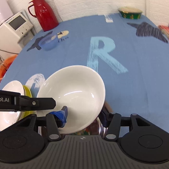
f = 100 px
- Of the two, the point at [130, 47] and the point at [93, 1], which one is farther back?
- The point at [93, 1]
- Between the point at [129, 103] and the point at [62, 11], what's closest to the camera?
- The point at [129, 103]
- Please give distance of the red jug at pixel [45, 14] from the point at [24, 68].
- 45.1 cm
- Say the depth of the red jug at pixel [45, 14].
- 52.6 cm
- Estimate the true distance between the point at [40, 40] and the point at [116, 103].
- 59.2 cm
